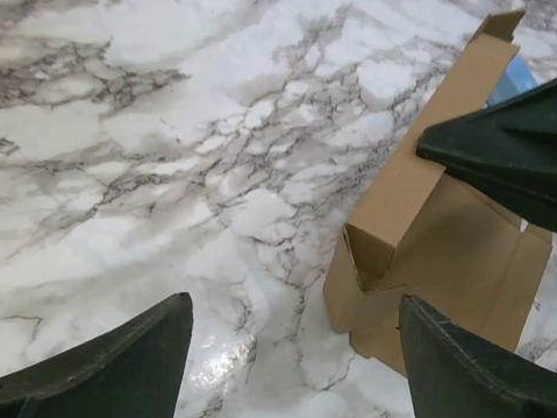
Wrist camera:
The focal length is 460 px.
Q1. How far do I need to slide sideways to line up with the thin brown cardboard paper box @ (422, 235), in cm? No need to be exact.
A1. Right 8 centimetres

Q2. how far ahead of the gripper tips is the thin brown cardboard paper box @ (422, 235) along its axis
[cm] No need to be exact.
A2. 13 centimetres

